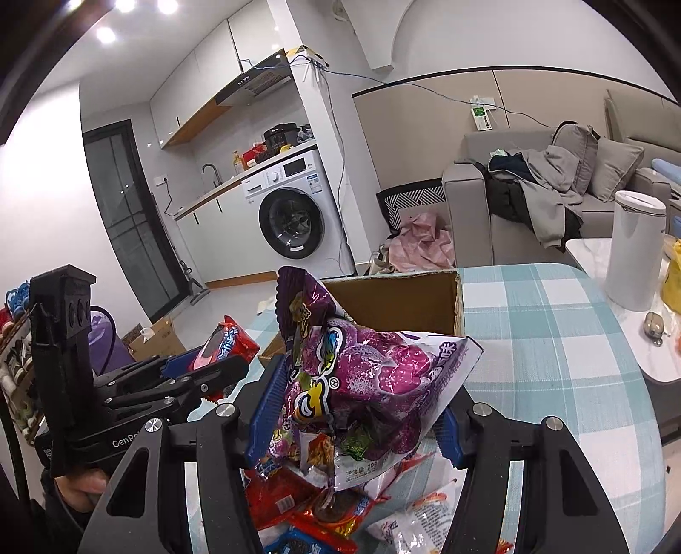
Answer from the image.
Query: How far would I have to move to get from the purple-and-white snack bag @ [375, 375] to the point at [306, 414] in a straight line?
Result: 2.9cm
Query: The box @ [404, 299] to the point at [215, 258], how far?
Result: 236.5cm
Query: Which is nearest the camera out of the purple-and-white snack bag @ [375, 375] and the box @ [404, 299]?
Result: the purple-and-white snack bag
Query: Guess how far the point at [549, 224] is from the lens.
Result: 83.6cm
Query: What is the distance between the camera and the point at [245, 237]?
Result: 193.2cm
